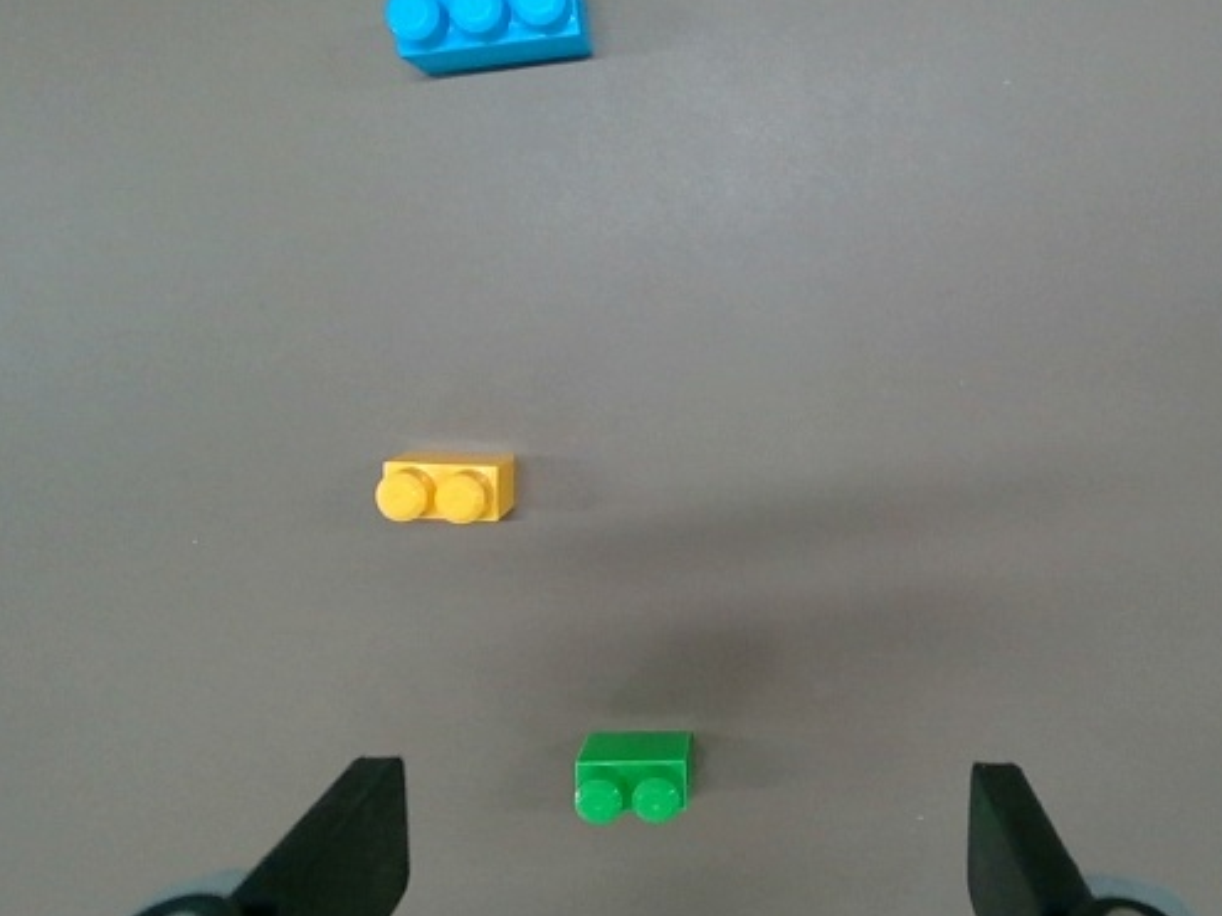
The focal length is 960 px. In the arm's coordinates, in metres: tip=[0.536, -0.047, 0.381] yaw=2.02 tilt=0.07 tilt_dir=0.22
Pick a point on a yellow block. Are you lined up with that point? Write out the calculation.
Yellow block: pixel (445, 490)
Going straight down, the gripper lands at: (746, 425)
Error right in the picture ≈ -0.158 m
Error up in the picture ≈ -0.022 m
Picture right, in the arm's axes = (cos(yaw), sin(yaw)) = (cos(2.02), sin(2.02)) = (-0.434, 0.901)
Picture up, in the arm's axes = (-sin(yaw), cos(yaw)) = (-0.901, -0.434)
Move = error right × picture right + error up × picture up = -0.158 × (-0.434, 0.901) + (-0.022) × (-0.901, -0.434) = (0.088, -0.133) m
Goal = tip + move = (0.536, -0.047) + (0.088, -0.133) = (0.624, -0.180) m
Length of the move = √(0.088² + (-0.133)²) = 0.159 m
Lined up (within 0.02 m)? 0.159 ≥ 0.02, so no
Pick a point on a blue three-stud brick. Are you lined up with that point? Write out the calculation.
Blue three-stud brick: pixel (487, 20)
Going straight down, the gripper lands at: (746, 425)
Error right in the picture ≈ -0.123 m
Error up in the picture ≈ 0.215 m
Picture right, in the arm's axes = (cos(yaw), sin(yaw)) = (cos(2.02), sin(2.02)) = (-0.434, 0.901)
Picture up, in the arm's axes = (-sin(yaw), cos(yaw)) = (-0.901, -0.434)
Move = error right × picture right + error up × picture up = -0.123 × (-0.434, 0.901) + 0.215 × (-0.901, -0.434) = (-0.140, -0.204) m
Goal = tip + move = (0.536, -0.047) + (-0.140, -0.204) = (0.396, -0.251) m
Length of the move = √((-0.140)² + (-0.204)²) = 0.247 m
Lined up (within 0.02 m)? 0.247 ≥ 0.02, so no
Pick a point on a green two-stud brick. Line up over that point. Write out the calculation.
Green two-stud brick: pixel (633, 778)
Going straight down, the gripper lands at: (746, 425)
Error right in the picture ≈ -0.067 m
Error up in the picture ≈ -0.191 m
Picture right, in the arm's axes = (cos(yaw), sin(yaw)) = (cos(2.02), sin(2.02)) = (-0.434, 0.901)
Picture up, in the arm's axes = (-sin(yaw), cos(yaw)) = (-0.901, -0.434)
Move = error right × picture right + error up × picture up = -0.067 × (-0.434, 0.901) + (-0.191) × (-0.901, -0.434) = (0.201, 0.023) m
Goal = tip + move = (0.536, -0.047) + (0.201, 0.023) = (0.737, -0.024) m
Length of the move = √(0.201² + 0.023²) = 0.202 m
Lined up to begin with (within 0.02 m)? 0.202 ≥ 0.02, so no
